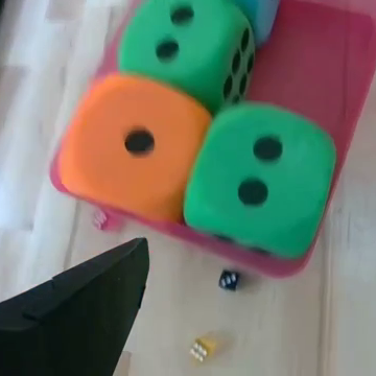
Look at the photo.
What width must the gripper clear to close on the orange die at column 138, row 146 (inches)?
2.9 in
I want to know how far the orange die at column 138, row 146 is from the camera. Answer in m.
0.202 m
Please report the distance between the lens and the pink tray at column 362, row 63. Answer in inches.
11.3 in
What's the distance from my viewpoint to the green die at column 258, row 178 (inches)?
7.5 in
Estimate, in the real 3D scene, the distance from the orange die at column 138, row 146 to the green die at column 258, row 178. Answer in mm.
75 mm
